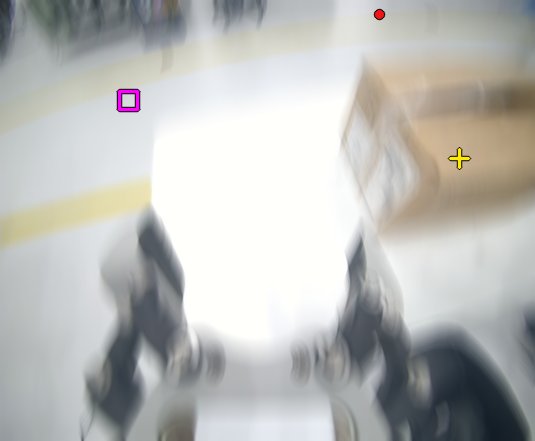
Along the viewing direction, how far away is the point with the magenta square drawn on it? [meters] Around 1.621 metres.
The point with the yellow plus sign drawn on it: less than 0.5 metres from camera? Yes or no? Yes.
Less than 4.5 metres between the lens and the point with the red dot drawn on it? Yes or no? Yes.
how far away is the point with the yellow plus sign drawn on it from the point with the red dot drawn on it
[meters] Around 3.043 metres.
